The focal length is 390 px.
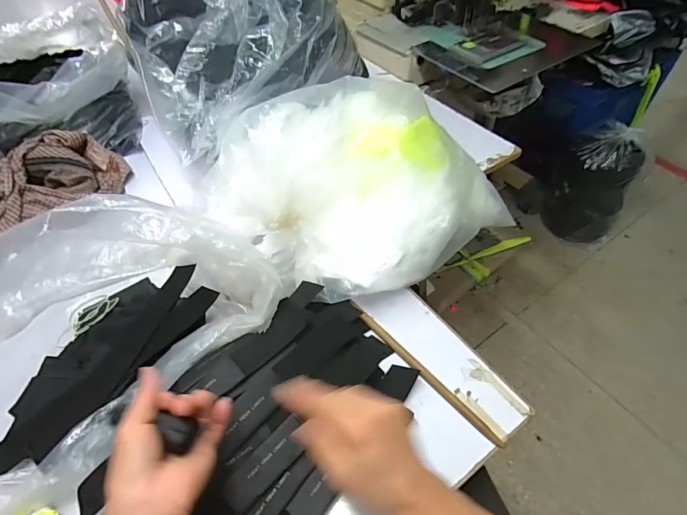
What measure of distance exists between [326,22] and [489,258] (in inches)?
40.37

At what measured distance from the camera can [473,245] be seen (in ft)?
4.89

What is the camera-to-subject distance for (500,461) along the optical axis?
1.10 metres

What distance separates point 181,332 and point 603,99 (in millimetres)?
1596

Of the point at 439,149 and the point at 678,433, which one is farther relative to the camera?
the point at 678,433

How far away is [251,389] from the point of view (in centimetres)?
43.6

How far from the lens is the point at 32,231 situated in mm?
441

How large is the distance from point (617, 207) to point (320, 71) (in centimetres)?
128.6

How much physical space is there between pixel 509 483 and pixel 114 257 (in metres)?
1.11

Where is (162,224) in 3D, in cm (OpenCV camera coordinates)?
(-19.3, -3.6, 41.1)

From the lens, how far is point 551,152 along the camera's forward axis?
1610 millimetres

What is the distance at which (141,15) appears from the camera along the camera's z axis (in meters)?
0.68

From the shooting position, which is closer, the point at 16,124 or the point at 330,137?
the point at 330,137

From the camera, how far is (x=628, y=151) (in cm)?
124.4

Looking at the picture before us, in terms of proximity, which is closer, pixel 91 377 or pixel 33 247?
pixel 33 247

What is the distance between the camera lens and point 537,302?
54.26 inches

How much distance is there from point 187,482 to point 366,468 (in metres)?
0.14

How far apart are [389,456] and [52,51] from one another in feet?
3.62

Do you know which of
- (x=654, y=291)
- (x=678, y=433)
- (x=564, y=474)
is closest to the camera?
(x=564, y=474)

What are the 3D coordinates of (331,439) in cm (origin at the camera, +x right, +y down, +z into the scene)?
(-1.0, 15.0, 31.8)

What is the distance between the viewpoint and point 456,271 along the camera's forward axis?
4.607 feet

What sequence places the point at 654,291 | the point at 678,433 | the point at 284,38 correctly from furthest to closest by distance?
the point at 654,291, the point at 678,433, the point at 284,38

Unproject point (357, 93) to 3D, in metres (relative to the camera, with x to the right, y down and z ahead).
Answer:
(0.022, -0.259, 0.611)
